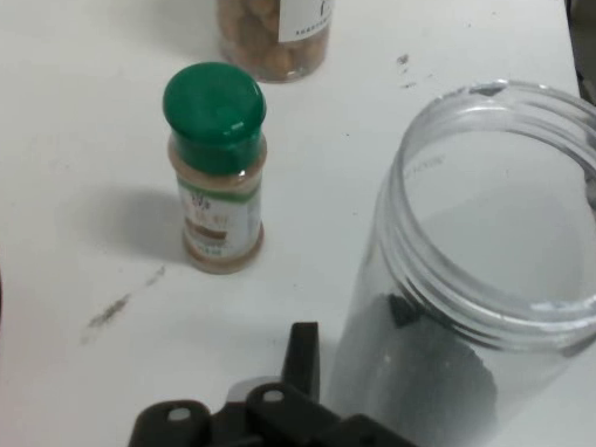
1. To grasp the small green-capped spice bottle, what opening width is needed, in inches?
1.3 inches
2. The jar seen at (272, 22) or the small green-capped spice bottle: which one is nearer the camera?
the small green-capped spice bottle
